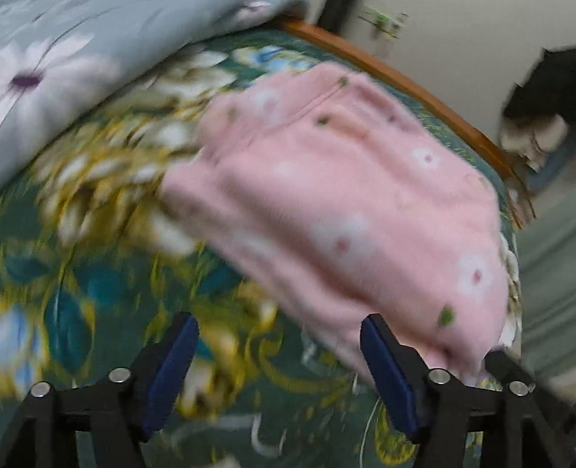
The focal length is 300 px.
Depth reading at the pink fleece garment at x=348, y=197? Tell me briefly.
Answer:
I'd estimate 193 millimeters.
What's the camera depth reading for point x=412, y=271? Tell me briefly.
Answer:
I'd estimate 182 millimeters.
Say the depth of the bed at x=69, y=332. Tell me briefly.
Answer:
Maybe 147 millimeters.
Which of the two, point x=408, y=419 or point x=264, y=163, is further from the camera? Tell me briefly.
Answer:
My answer is point x=264, y=163.
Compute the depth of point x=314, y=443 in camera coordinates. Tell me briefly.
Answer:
161 millimeters from the camera.
